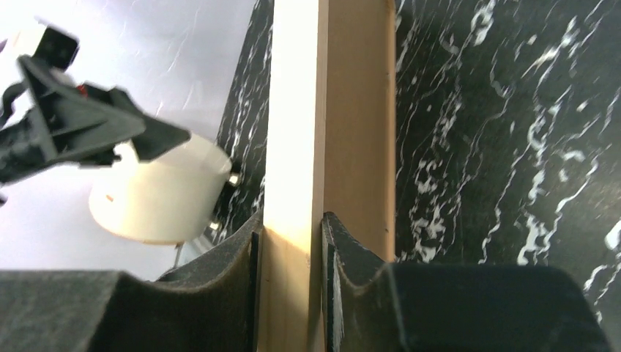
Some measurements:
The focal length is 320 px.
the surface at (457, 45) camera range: 39.6 cm.
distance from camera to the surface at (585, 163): 29.6 cm.
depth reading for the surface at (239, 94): 75.9 cm.
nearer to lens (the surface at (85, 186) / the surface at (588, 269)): The surface at (588, 269).
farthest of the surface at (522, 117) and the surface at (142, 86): The surface at (142, 86).
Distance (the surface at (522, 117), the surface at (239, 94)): 59.6 cm.
